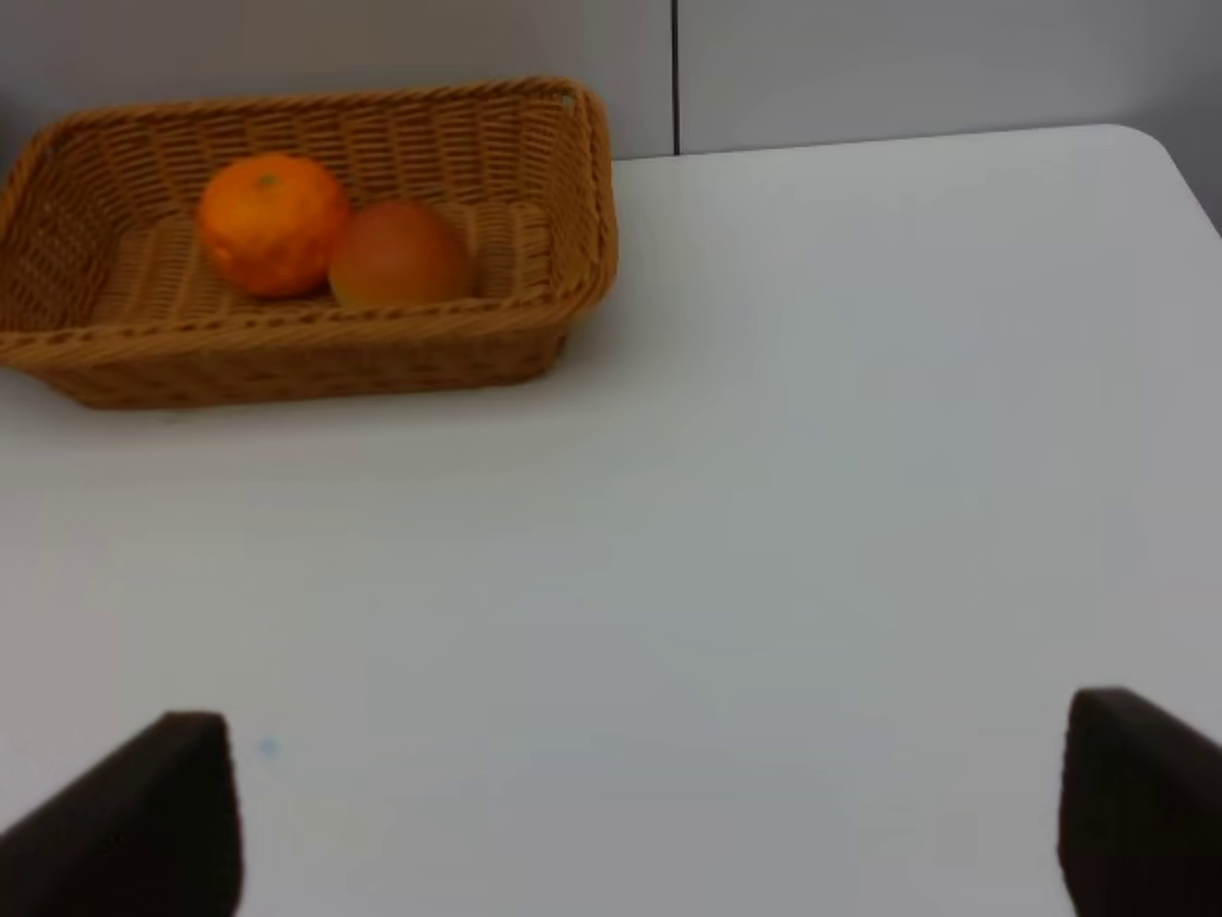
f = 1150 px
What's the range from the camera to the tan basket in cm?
63.0 centimetres
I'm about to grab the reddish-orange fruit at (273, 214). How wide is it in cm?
6.6 centimetres
